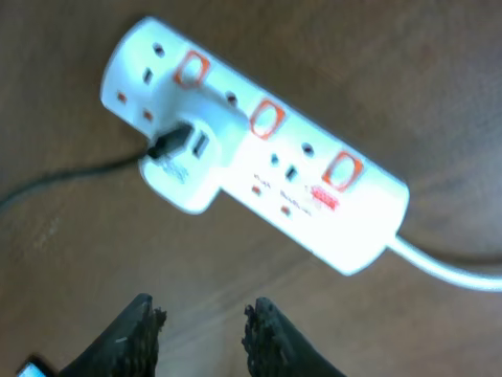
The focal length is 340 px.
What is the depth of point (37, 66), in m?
0.276
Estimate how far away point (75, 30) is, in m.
0.254
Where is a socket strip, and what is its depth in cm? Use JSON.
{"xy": [305, 181], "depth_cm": 20.6}
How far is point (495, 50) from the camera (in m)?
0.176
